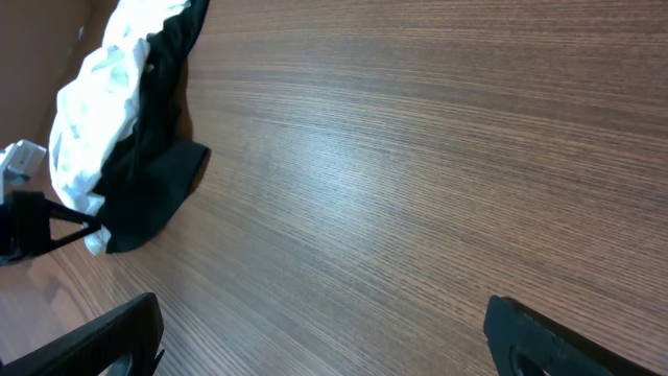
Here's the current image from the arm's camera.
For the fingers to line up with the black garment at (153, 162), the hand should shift 21.6 cm to the left.
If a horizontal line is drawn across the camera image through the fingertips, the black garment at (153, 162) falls above it.
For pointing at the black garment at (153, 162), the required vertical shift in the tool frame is down.
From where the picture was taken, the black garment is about 40.8 cm away.
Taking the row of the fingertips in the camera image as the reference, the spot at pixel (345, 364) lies below it.
